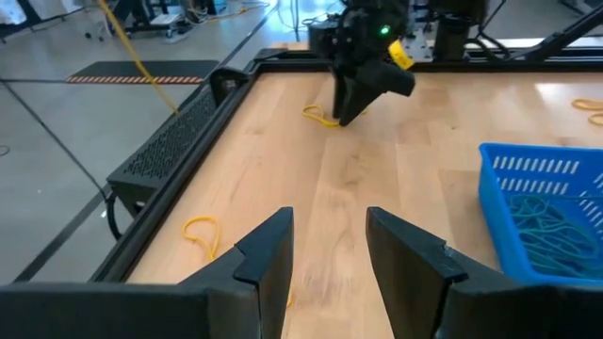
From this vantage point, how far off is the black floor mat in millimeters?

Roughly 2904 mm from the viewpoint.

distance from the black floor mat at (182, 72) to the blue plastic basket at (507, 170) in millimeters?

About 3087 mm, straight-line.

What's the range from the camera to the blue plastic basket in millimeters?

The blue plastic basket sits about 310 mm away.

